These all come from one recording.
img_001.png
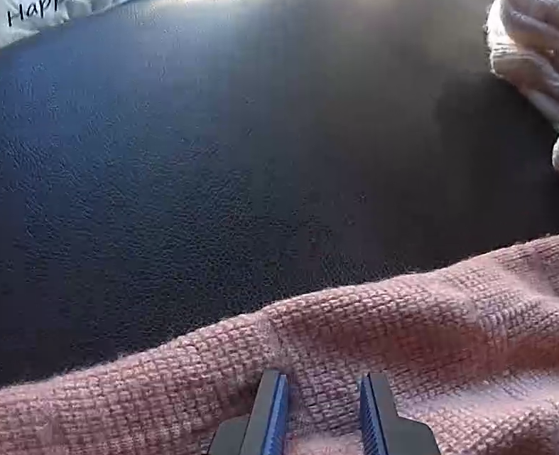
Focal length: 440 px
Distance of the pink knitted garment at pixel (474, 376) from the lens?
0.130 m.
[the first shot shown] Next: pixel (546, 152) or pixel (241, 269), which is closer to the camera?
Pixel (241, 269).
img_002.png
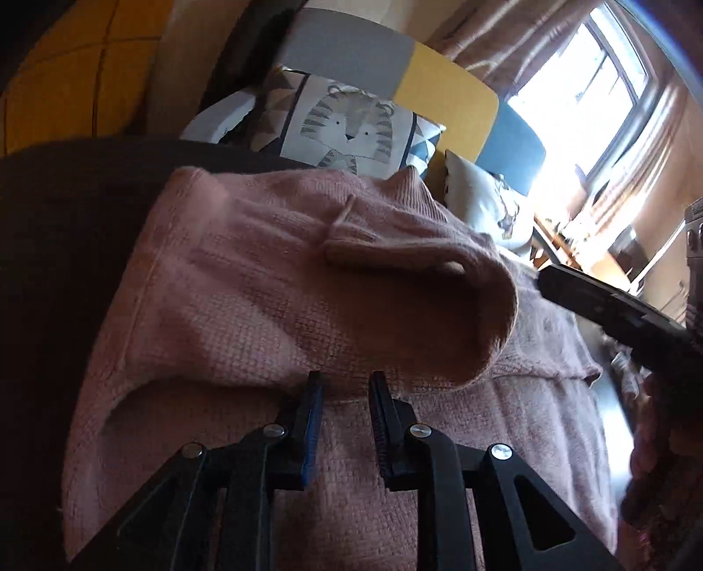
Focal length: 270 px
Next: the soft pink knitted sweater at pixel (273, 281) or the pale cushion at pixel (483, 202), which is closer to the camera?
The soft pink knitted sweater.
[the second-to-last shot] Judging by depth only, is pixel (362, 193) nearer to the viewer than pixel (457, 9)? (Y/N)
Y.
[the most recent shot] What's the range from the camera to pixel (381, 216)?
0.204 m.
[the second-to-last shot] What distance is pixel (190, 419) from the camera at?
0.110 m.
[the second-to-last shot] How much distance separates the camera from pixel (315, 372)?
0.124 m.
